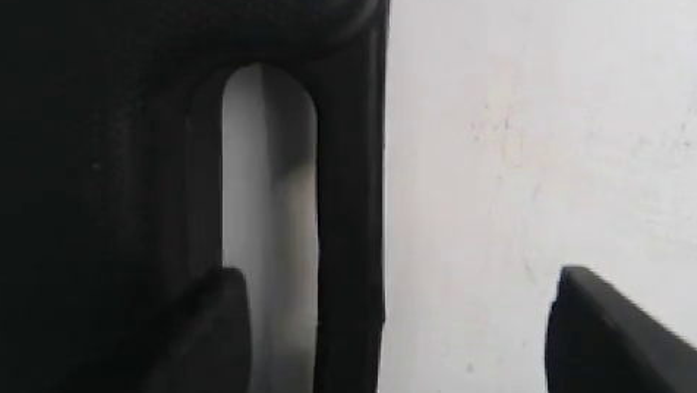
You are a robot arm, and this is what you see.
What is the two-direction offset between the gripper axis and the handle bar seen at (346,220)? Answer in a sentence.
Centering the claw on the handle bar seen at (346,220) means moving it 1.0 cm left and 1.2 cm up.

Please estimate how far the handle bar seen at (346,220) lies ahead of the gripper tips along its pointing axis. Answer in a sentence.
The approach-axis offset between the TCP and the handle bar seen at (346,220) is 2.4 cm.

